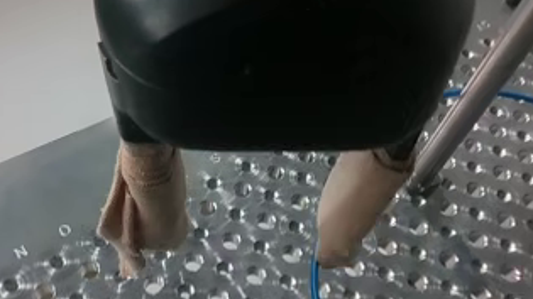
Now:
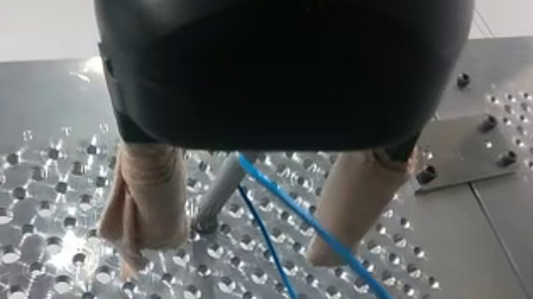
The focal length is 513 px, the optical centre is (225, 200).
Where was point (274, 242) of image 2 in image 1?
[501, 180]
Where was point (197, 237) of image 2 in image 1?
[422, 201]
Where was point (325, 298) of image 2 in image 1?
out of view
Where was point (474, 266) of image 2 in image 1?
out of view
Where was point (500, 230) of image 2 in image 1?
out of view
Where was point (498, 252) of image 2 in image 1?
out of view
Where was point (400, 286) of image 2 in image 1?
out of view
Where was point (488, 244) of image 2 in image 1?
out of view
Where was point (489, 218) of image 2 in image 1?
out of view
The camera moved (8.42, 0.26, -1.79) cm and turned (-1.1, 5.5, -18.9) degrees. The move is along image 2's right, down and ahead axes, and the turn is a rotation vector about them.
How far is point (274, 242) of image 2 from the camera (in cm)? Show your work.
In image 1: (501, 180)
Lens distortion: small
Corrected for the turn = (501, 180) rotated by (1.1, -5.5, 18.9) degrees = (435, 250)
Disparity in x = 435 - 274 = 161 px
Pixels from centre = 435 - 225 = 210 px
Depth = (focal length * move right - pixels from centre * move ahead) / disparity = (513 * 8.42 - 210 * (-1.79)) / 161 = (4319.46 - (-375.9)) / 161 = 4695.36 / 161 = 29.2 cm
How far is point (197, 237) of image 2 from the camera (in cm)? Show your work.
In image 1: (422, 201)
Lens distortion: small
Corrected for the turn = (422, 201) rotated by (1.1, -5.5, 18.9) degrees = (359, 245)
Disparity in x = 359 - 197 = 162 px
Pixels from centre = 359 - 225 = 134 px
Depth = (focal length * move right - pixels from centre * move ahead) / disparity = (513 * 8.42 - 134 * (-1.79)) / 162 = (4319.46 - (-239.86)) / 162 = 4559.32 / 162 = 28.1 cm
